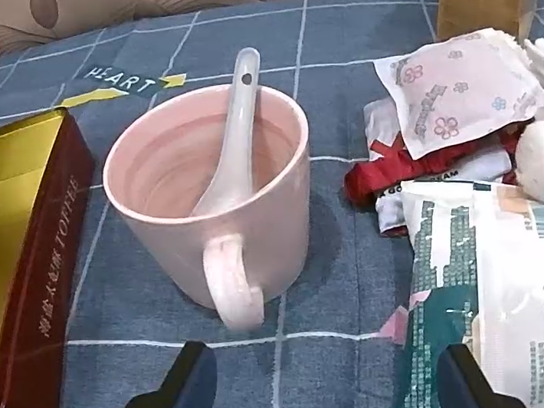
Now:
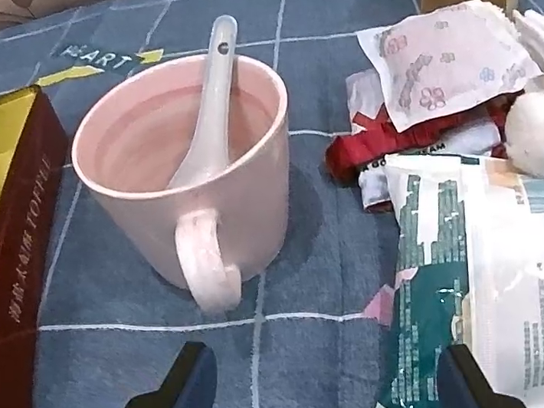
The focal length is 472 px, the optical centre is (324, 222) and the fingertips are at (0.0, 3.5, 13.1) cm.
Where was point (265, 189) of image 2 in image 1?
[287, 215]
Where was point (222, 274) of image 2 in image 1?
[247, 296]
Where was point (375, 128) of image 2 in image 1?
[391, 155]
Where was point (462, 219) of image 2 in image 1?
[473, 244]
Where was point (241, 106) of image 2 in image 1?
[264, 135]
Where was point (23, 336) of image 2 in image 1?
[51, 349]
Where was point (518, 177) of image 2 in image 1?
[527, 203]
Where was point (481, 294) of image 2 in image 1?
[490, 316]
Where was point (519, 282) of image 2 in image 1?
[526, 304]
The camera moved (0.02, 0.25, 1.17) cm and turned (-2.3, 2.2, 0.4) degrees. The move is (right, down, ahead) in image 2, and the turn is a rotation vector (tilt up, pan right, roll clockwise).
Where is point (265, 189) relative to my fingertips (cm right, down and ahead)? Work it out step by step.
In image 1: (287, 215)
Lens distortion: small
Without the rotation = (287, 215) rotated by (2.3, -2.2, -0.4) degrees = (269, 196)
Disparity in y = 196 - 189 = 7 px, too small to triangulate
Estimated depth ≈ 18.8 cm
Right of the camera = (x - centre x) * depth / focal length = (265 - 324) * 18.8 / 472 = -2.4 cm
Down from the camera = (y - centre y) * depth / focal length = (189 - 222) * 18.8 / 472 = -1.3 cm
From the fingertips = (right, down, depth) - fingertips = (-2.4, -1.3, 18.8) - (0.0, 3.5, 13.1) = (-2.4, -4.8, 5.7) cm
Would the fingertips close on that exact spot? no
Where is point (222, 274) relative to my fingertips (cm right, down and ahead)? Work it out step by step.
In image 1: (247, 296)
Lens distortion: small
Without the rotation = (247, 296) rotated by (2.3, -2.2, -0.4) degrees = (229, 278)
Disparity in x = 229 - 222 = 7 px, too small to triangulate
Estimated depth ≈ 15.3 cm
Right of the camera = (x - centre x) * depth / focal length = (222 - 324) * 15.3 / 472 = -3.3 cm
Down from the camera = (y - centre y) * depth / focal length = (274 - 222) * 15.3 / 472 = 1.7 cm
From the fingertips = (right, down, depth) - fingertips = (-3.3, 1.7, 15.3) - (0.0, 3.5, 13.1) = (-3.3, -1.8, 2.2) cm
Would the fingertips close on that exact spot? no
